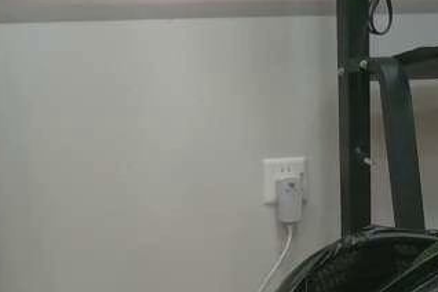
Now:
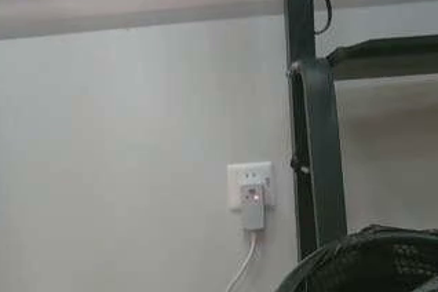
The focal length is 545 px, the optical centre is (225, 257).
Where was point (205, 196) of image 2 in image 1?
[242, 190]
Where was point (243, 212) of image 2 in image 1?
[279, 206]
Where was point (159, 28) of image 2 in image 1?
[201, 21]
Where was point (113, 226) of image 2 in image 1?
[149, 221]
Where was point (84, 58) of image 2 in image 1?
[124, 47]
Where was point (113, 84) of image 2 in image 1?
[153, 75]
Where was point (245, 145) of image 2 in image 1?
[281, 140]
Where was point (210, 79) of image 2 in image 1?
[249, 74]
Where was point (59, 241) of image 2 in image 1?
[91, 238]
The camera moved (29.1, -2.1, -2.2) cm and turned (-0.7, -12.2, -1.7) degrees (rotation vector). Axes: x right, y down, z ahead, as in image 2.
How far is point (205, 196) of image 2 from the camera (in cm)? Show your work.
In image 1: (242, 190)
Lens distortion: small
Corrected for the turn = (242, 190) rotated by (0.7, 12.2, 1.7) degrees = (363, 183)
Disparity in x = 363 - 205 = 158 px
Pixels from centre = 363 - 225 = 138 px
Depth = (focal length * move right - pixels from centre * move ahead) / disparity = (545 * 29.1 - 138 * (-2.2)) / 158 = (15859.5 - (-303.6)) / 158 = 16163.1 / 158 = 102.3 cm
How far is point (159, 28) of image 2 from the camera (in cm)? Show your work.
In image 1: (201, 21)
Lens distortion: small
Corrected for the turn = (201, 21) rotated by (0.7, 12.2, 1.7) degrees = (325, 11)
Disparity in x = 325 - 159 = 166 px
Pixels from centre = 325 - 225 = 100 px
Depth = (focal length * move right - pixels from centre * move ahead) / disparity = (545 * 29.1 - 100 * (-2.2)) / 166 = (15859.5 - (-220)) / 166 = 16079.5 / 166 = 96.9 cm
